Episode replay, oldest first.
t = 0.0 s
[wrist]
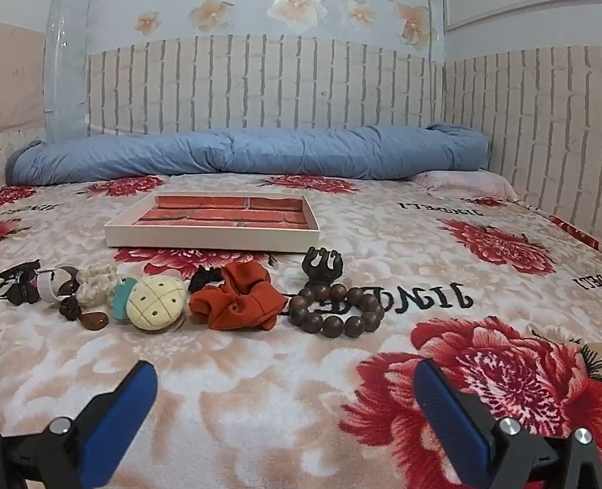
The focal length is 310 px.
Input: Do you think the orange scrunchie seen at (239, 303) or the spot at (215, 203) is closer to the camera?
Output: The orange scrunchie seen at (239, 303)
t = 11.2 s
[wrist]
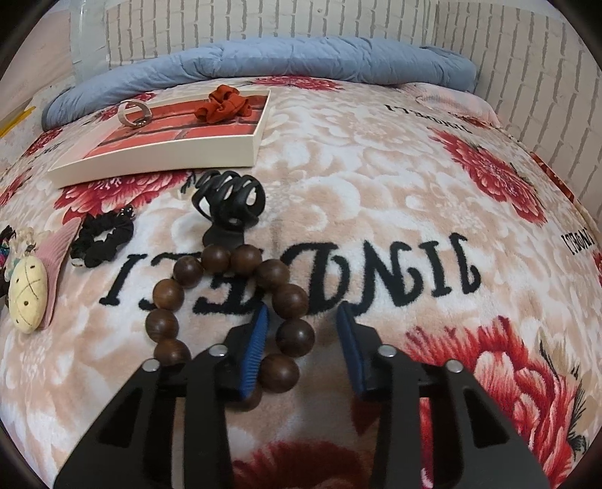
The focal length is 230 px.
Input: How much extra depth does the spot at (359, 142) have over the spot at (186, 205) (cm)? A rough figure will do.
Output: 9 centimeters
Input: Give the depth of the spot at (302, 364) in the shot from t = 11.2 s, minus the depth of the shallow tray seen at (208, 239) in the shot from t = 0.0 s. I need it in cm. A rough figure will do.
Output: -32 centimeters
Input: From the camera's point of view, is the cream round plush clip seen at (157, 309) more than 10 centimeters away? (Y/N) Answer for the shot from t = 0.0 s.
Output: Y
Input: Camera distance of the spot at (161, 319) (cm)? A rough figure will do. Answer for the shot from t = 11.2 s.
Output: 10 centimeters
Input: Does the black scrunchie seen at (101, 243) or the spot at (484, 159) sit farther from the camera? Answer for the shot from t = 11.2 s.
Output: The spot at (484, 159)
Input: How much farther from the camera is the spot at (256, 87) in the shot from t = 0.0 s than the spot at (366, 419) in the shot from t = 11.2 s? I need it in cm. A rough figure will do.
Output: 123 centimeters
